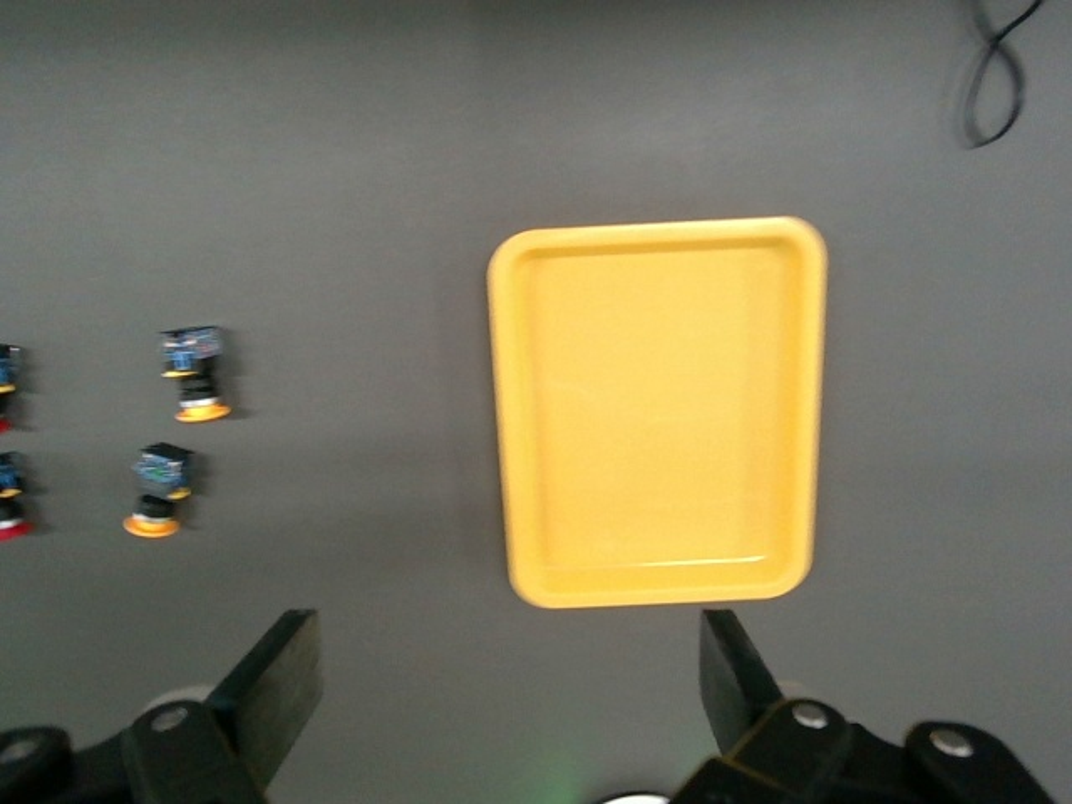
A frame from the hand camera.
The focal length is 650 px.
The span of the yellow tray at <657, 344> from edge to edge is 27 centimetres.
